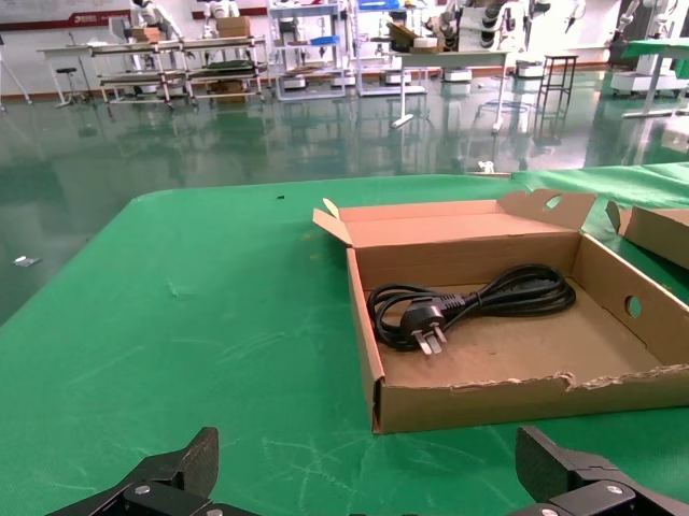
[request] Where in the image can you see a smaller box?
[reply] (484, 399)
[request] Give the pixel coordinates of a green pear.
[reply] Not in this picture.
